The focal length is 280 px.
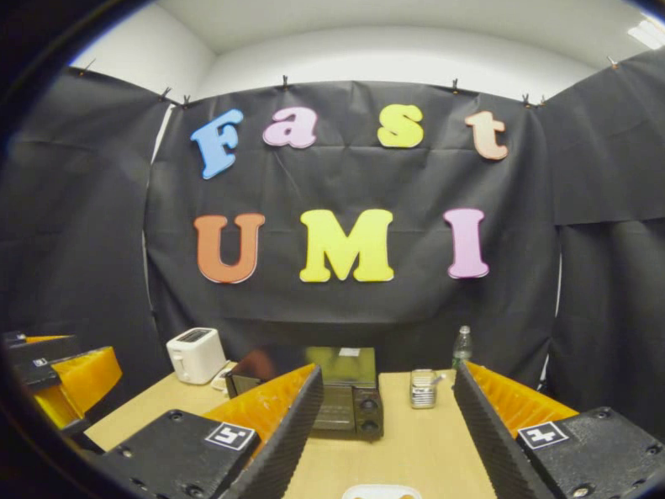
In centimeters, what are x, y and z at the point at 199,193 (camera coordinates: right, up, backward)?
(-56.7, 26.2, -101.0)

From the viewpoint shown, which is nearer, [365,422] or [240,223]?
[365,422]

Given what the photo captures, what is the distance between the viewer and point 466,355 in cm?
71.2

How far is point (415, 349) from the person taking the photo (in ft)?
3.10

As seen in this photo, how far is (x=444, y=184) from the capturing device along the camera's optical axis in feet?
3.28

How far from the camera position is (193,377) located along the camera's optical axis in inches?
27.09

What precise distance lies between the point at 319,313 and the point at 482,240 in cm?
71.9

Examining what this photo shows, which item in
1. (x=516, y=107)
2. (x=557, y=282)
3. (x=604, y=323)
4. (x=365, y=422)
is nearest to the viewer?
(x=365, y=422)

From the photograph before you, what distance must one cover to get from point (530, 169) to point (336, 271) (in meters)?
1.03

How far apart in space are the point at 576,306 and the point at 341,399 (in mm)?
997

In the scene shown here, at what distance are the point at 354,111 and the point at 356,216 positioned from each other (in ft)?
1.79

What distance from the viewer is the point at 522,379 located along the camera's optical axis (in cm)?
86.3

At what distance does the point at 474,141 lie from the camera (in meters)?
1.01

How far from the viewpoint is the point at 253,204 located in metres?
1.05

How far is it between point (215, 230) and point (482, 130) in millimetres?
1272

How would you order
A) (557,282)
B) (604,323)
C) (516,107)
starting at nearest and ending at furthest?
(604,323), (557,282), (516,107)

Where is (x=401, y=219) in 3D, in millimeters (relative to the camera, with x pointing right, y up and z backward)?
(265, 136, -1023)

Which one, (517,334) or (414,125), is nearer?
(517,334)

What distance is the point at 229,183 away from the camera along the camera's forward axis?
3.411 ft

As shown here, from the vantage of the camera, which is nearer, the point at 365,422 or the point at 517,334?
the point at 365,422

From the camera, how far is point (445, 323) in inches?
37.14

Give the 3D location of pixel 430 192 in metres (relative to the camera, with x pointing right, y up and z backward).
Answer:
(0.385, 0.266, -1.009)

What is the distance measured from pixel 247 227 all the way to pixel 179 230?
0.30 metres
